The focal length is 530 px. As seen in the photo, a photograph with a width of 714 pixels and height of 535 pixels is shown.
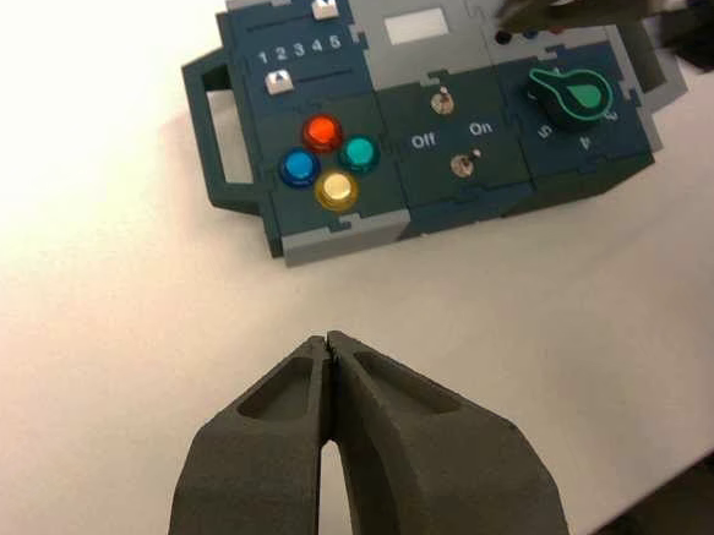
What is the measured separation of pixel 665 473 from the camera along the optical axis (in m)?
0.487

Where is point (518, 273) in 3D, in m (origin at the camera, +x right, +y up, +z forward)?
(0.145, -0.006, 0.505)

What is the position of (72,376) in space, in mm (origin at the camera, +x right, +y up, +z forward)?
(-251, -97, 442)

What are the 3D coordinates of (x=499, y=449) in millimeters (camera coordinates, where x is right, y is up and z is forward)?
(20, -26, 80)

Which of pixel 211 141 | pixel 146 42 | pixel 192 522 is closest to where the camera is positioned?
pixel 192 522

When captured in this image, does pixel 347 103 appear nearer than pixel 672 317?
Yes

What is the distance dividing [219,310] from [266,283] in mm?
48

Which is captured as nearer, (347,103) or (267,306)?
(347,103)

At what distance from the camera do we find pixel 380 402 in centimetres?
9.5

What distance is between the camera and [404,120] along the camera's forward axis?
0.425 metres

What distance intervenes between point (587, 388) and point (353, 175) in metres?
0.282

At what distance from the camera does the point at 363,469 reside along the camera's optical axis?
11.0 cm

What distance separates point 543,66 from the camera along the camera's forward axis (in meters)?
0.447

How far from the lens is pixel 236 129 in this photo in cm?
49.8

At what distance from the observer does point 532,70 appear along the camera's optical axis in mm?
422

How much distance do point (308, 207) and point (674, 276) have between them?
35.0cm

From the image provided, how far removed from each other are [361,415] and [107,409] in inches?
16.26

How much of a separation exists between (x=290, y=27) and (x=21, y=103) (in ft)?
0.917

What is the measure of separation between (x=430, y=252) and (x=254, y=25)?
9.83 inches

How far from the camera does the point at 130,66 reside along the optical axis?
1.635 ft

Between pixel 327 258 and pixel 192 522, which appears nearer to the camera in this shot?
pixel 192 522

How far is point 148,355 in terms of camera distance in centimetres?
45.3

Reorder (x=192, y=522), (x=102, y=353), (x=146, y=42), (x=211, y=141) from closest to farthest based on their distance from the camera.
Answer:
(x=192, y=522), (x=211, y=141), (x=102, y=353), (x=146, y=42)
